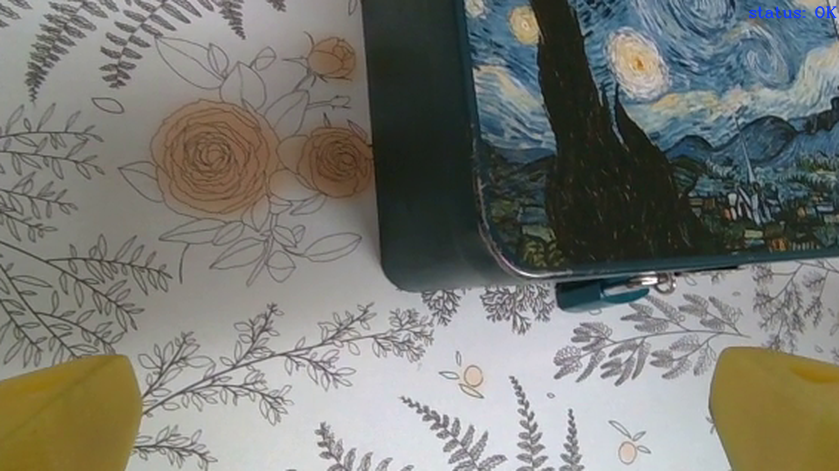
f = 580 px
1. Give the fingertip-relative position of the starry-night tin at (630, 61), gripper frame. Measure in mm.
63mm to the right, 25mm up and 99mm forward in the gripper frame.
